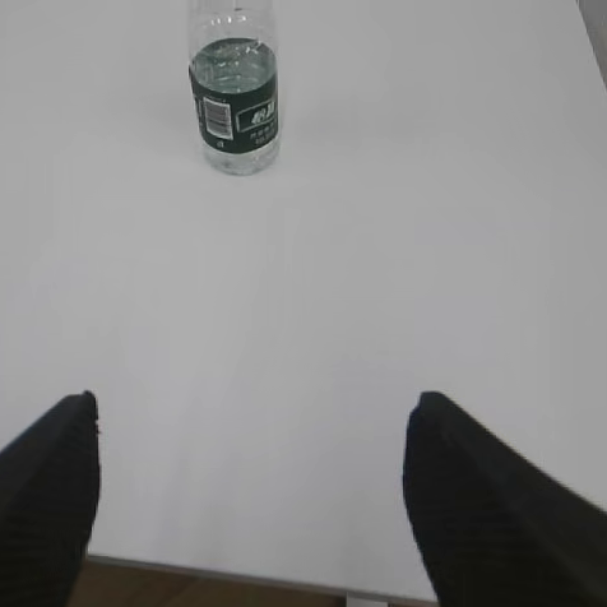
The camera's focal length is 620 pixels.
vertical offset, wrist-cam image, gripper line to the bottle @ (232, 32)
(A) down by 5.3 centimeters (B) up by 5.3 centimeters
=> (B)
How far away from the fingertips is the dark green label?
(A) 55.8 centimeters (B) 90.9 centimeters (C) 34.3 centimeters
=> (C)
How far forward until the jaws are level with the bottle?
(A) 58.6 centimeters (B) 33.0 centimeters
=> (B)
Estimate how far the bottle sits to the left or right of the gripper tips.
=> Left by 0.3 centimeters
